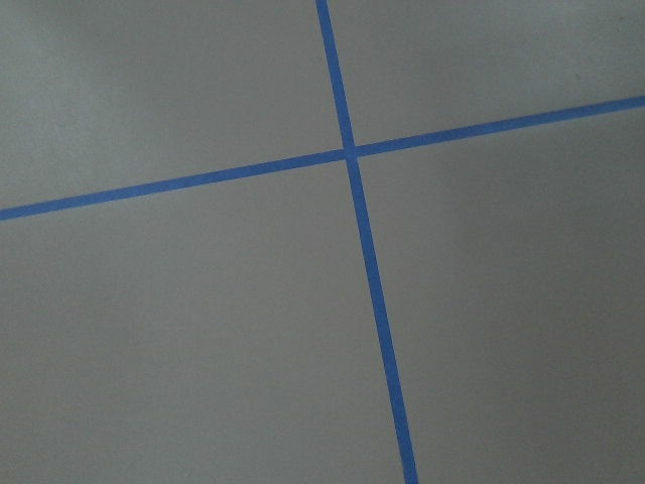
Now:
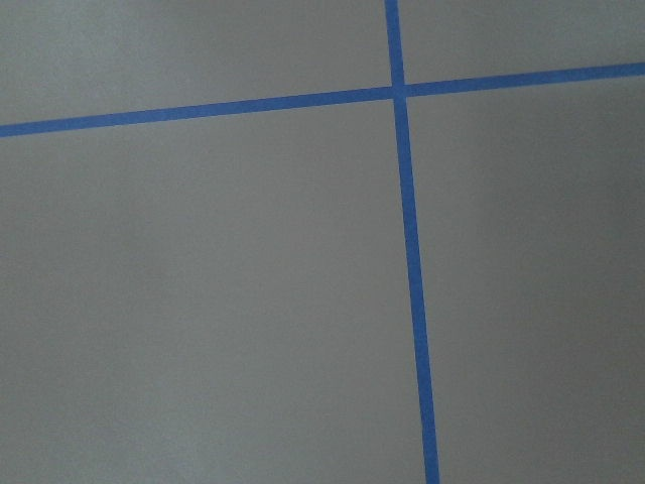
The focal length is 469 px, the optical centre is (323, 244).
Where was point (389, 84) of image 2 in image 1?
[341, 147]
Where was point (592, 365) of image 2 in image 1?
[559, 388]
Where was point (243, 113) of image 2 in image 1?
[209, 184]
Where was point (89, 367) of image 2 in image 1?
[69, 444]
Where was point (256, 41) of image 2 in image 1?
[217, 120]
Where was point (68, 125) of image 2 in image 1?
[44, 208]
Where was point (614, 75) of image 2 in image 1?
[537, 122]
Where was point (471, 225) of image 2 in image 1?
[429, 266]
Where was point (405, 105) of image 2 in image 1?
[357, 163]
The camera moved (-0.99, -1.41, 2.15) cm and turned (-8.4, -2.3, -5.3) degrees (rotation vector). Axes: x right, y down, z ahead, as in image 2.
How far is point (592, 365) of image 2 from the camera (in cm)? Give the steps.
In image 1: (559, 388)
Lens distortion: small
With the camera's turn undone = (559, 388) rotated by (8.4, 2.3, 5.3) degrees = (563, 339)
Disparity in x = 563 − 592 = -29 px
Pixels from centre = 563 − 323 = 240 px
Depth = (focal length × move right − pixels from centre × move ahead) / disparity = (469 × (-0.99) − 240 × 2.15) / (-29) = (-464.31 − 516) / (-29) = -980.31 / (-29) = 33.8 cm
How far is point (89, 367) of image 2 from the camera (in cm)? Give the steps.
In image 1: (69, 444)
Lens distortion: small
With the camera's turn undone = (69, 444) rotated by (8.4, 2.3, 5.3) degrees = (91, 343)
Disparity in y = 343 − 367 = -24 px
Pixels from centre = 343 − 244 = 99 px
Depth = (focal length × move down − pixels from centre × move ahead) / disparity = (469 × (-1.41) − 99 × 2.15) / (-24) = (-661.29 − 212.85) / (-24) = -874.14 / (-24) = 36.4 cm
